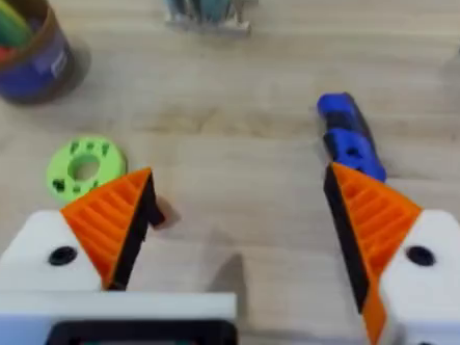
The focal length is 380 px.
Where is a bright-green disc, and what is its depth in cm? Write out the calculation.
Location: (90, 151)
Endpoints: (47, 183), (118, 146)
Apparent size = √((118 − 47)² + (183 − 146)²) = 80 px
Physical size ≈ 8.9 cm
Depth = focal length × physical size / apparent size = 380 × 8.9 / 80 = 42.3 cm
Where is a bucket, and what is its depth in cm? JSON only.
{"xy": [28, 78], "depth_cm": 46.8}
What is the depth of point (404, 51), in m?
0.529
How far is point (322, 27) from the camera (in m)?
0.560
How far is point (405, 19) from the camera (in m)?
0.559
